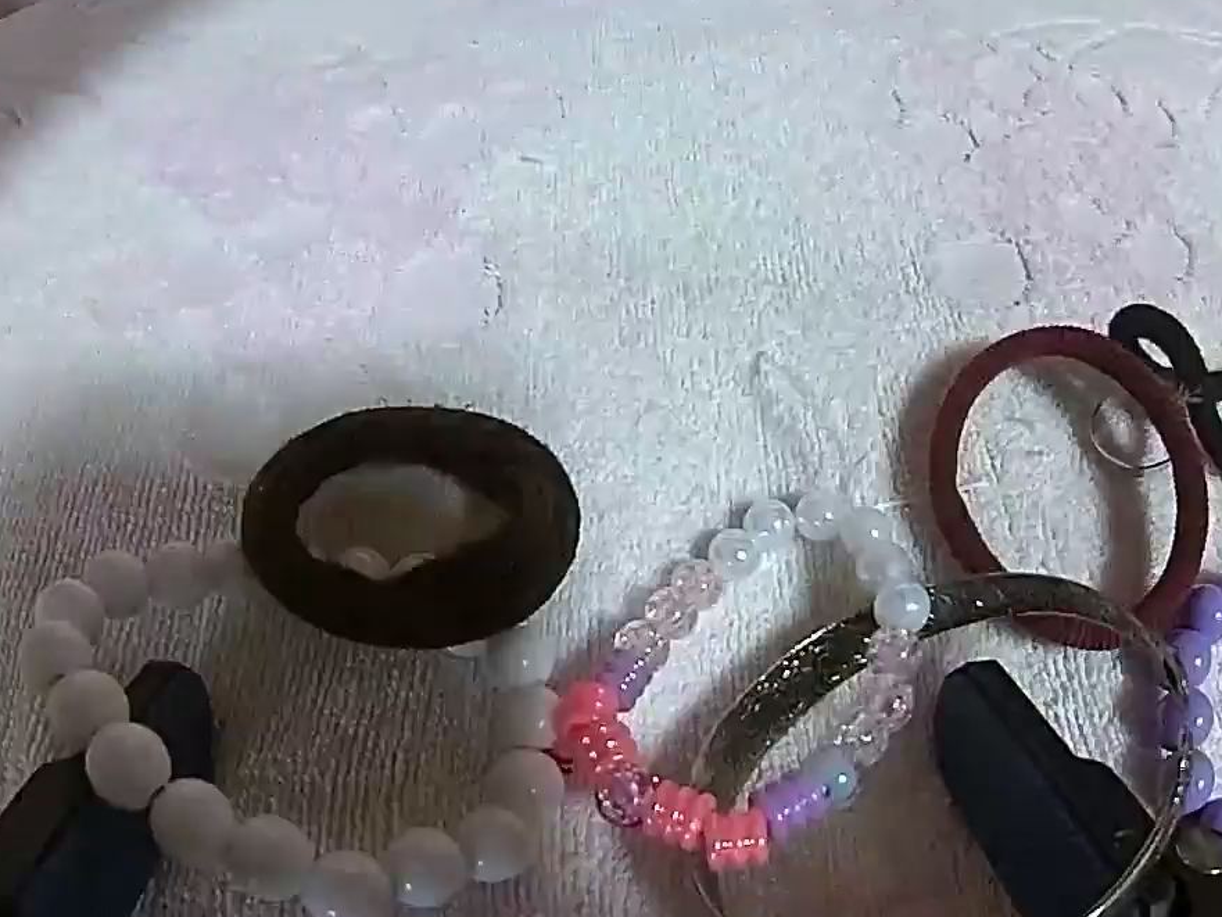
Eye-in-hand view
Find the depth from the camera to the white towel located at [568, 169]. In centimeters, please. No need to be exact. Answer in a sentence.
In this image, the depth of the white towel located at [568, 169] is roughly 17 cm.
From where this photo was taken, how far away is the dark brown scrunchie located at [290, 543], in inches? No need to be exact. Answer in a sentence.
Seen from the camera, the dark brown scrunchie located at [290, 543] lies at a depth of 4 in.
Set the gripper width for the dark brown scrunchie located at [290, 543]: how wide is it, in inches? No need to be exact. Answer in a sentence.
In reality, the dark brown scrunchie located at [290, 543] is 2 in wide.
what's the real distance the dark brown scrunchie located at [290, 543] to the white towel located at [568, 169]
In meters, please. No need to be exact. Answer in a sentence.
The segment joining the dark brown scrunchie located at [290, 543] and the white towel located at [568, 169] has a length of 0.10 m.
